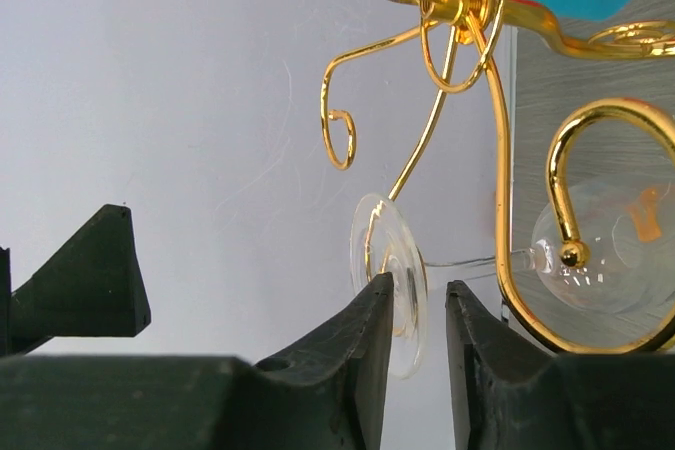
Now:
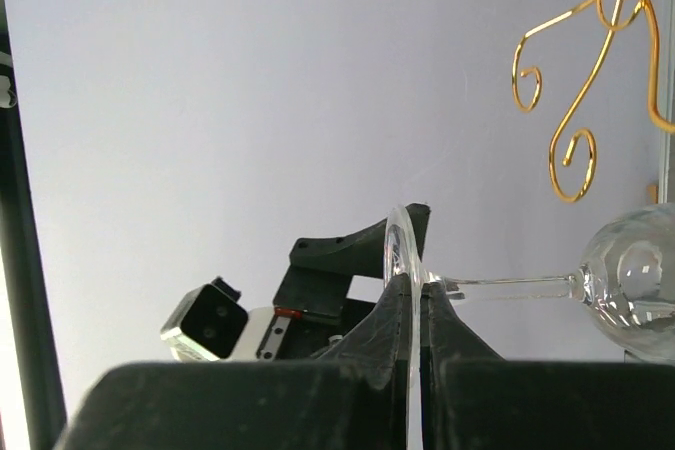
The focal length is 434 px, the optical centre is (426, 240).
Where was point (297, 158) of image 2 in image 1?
[45, 179]
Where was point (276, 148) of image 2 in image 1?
[4, 166]
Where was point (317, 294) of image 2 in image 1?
moved
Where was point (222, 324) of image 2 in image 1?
moved
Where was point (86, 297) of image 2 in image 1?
out of view
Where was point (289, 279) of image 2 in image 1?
moved
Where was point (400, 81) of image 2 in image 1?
[199, 75]
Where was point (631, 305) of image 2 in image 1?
moved
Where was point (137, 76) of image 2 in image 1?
out of view
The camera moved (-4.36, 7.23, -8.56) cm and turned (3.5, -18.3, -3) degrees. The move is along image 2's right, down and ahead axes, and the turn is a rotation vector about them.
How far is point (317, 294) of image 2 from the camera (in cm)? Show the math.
In image 1: it moved, so can't triangulate
Depth ≈ 30.5 cm
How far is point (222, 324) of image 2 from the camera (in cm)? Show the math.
In image 1: it moved, so can't triangulate
Depth ≈ 29.4 cm
